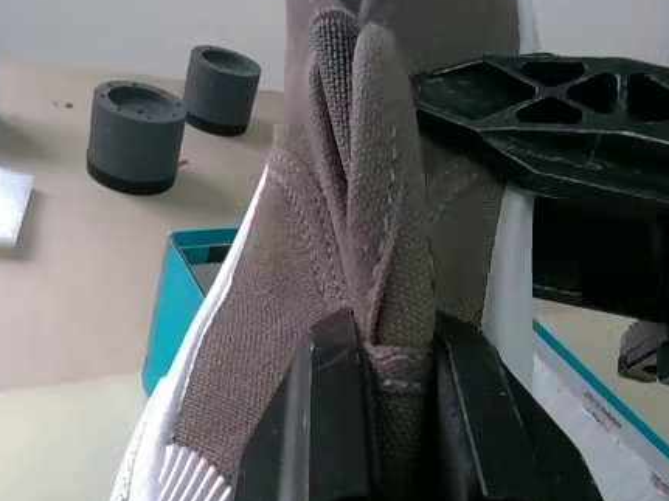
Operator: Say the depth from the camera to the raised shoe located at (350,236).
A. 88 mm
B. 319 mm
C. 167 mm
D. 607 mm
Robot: A
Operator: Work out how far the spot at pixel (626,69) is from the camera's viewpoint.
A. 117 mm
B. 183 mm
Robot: A
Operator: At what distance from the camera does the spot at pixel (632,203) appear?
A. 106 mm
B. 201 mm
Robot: A
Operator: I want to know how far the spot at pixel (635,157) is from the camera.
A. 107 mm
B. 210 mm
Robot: A
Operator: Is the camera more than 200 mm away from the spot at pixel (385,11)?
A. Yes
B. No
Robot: B
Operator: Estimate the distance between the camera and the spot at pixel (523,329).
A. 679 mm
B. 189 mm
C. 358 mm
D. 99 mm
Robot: D
